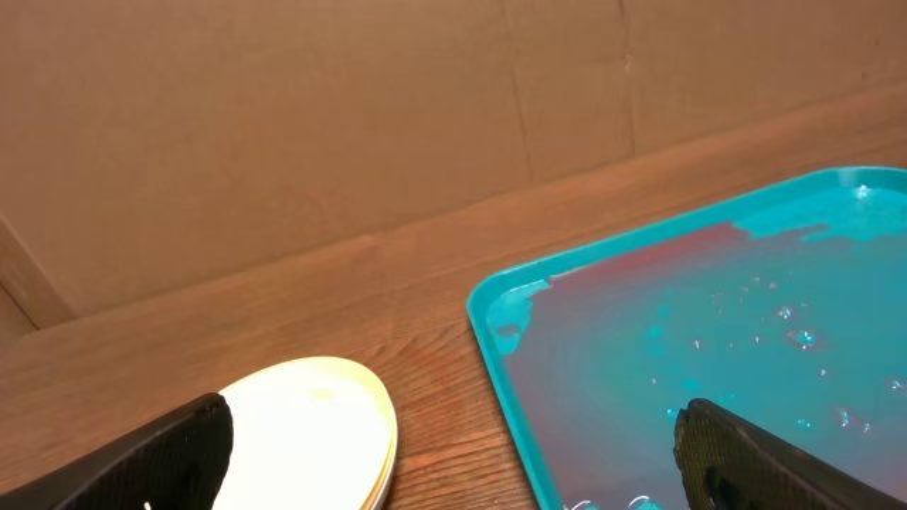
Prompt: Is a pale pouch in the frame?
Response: No

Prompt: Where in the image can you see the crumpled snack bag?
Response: No crumpled snack bag in this image

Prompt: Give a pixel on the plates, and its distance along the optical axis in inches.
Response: (306, 434), 13 in

